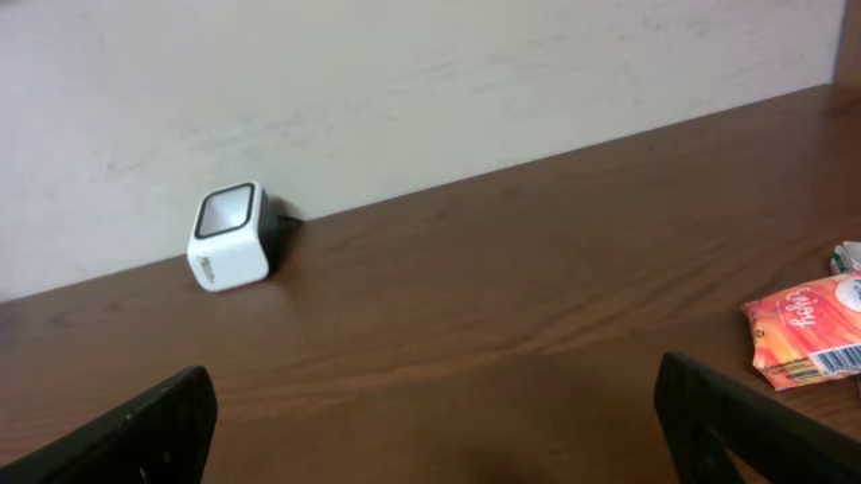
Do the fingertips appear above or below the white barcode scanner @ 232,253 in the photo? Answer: below
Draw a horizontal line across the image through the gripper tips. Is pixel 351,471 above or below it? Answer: below
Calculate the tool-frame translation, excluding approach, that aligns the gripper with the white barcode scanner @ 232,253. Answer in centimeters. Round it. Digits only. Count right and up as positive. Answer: -21, -14
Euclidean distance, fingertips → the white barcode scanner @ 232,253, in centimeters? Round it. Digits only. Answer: 43
